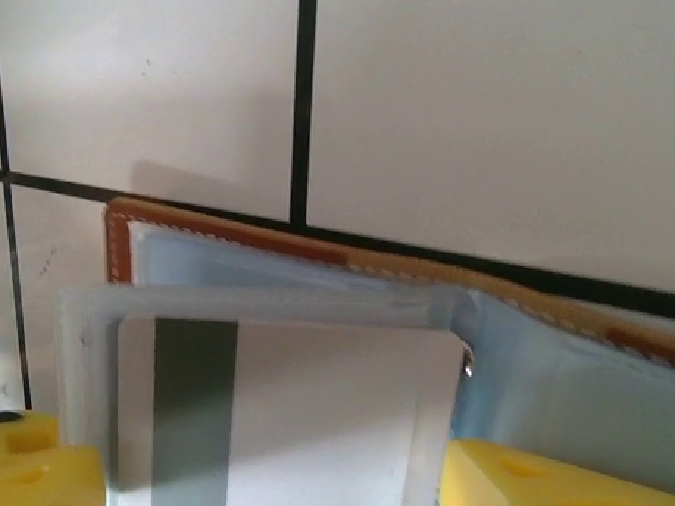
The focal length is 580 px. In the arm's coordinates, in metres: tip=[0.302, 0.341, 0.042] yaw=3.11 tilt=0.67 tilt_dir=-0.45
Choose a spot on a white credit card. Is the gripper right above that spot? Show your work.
White credit card: pixel (303, 461)
Where the gripper would land: (291, 456)
Gap right in the image ≈ 0.001 m
Gap up in the image ≈ -0.001 m
Image right, in the arm's axes = (cos(yaw), sin(yaw)) = (cos(3.11), sin(3.11)) = (-1.000, 0.032)
Image up, in the arm's axes = (-sin(yaw), cos(yaw)) = (-0.032, -1.000)
Move = gap right × image right + gap up × image up = 0.001 × (-1.000, 0.032) + (-0.001) × (-0.032, -1.000) = (-0.001, 0.001) m
Target = tip + move = (0.302, 0.341) + (-0.001, 0.001) = (0.301, 0.342) m
Distance to move = √((-0.001)² + 0.001²) = 0.001 m
Lined up (within 0.02 m)? 0.001 < 0.02, so yes
